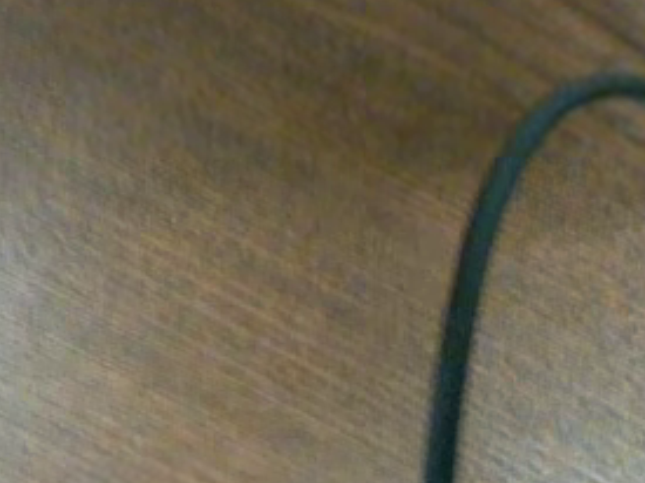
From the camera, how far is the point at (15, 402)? I'd estimate 6.3 inches.
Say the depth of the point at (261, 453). 6.0 inches.
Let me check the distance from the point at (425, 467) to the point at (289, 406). The distance is about 1.2 inches.
